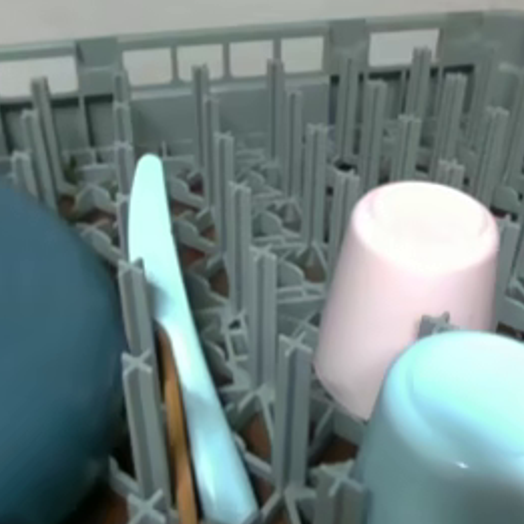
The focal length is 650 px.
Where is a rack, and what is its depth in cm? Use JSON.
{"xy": [259, 55], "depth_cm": 49.4}
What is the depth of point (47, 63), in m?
0.467
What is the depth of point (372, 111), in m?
0.418
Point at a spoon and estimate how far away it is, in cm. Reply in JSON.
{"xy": [169, 326], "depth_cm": 27.4}
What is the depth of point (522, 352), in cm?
19.2
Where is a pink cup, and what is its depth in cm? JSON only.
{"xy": [404, 298], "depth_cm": 24.3}
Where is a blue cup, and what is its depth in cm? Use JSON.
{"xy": [478, 446], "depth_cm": 16.5}
